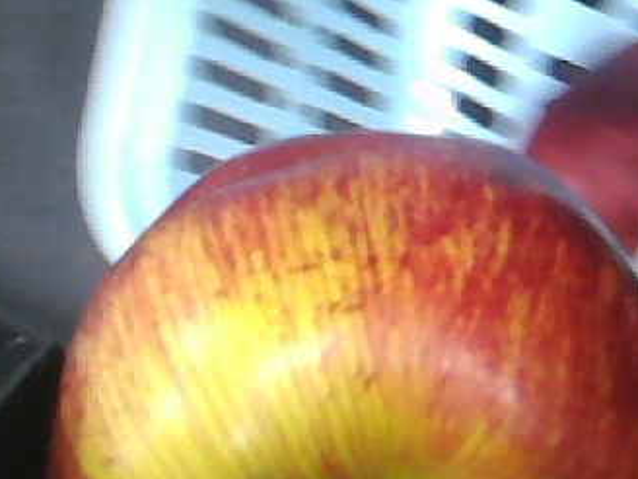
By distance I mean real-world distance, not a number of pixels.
Question: Let me check the distance from point (578,384) to point (308,330). Tell me briefly.
Answer: Estimated: 2.6 cm.

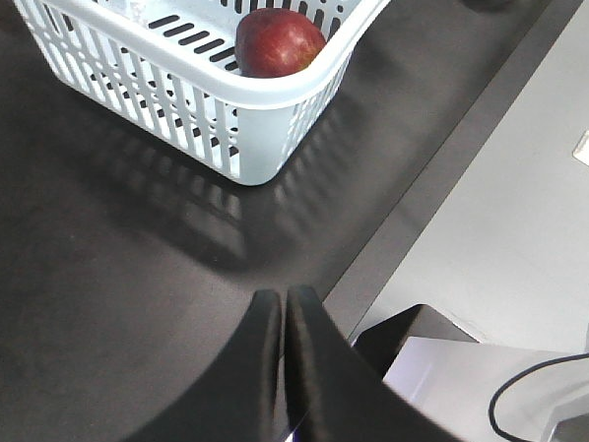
Question: Let me check the distance from point (511,146) to point (308,212). Tell me briefly.
Answer: Estimated: 120.3 cm.

